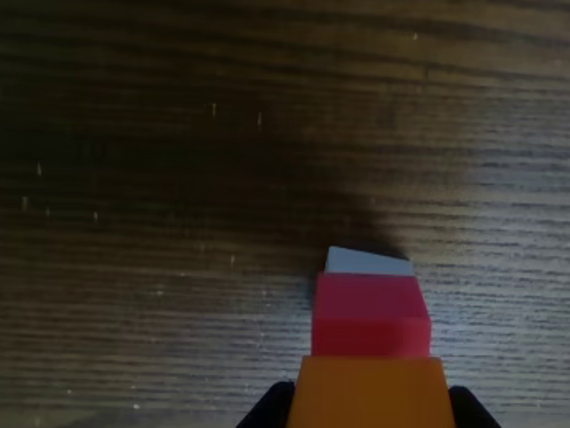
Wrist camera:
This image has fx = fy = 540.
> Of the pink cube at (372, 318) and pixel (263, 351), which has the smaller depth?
the pink cube at (372, 318)
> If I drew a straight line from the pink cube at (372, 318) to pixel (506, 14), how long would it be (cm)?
9.4 cm
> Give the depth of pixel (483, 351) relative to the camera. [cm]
16.7 cm
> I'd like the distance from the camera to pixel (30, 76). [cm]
16.0 cm
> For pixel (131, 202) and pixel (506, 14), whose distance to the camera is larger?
pixel (131, 202)
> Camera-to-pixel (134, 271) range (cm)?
17.1 cm
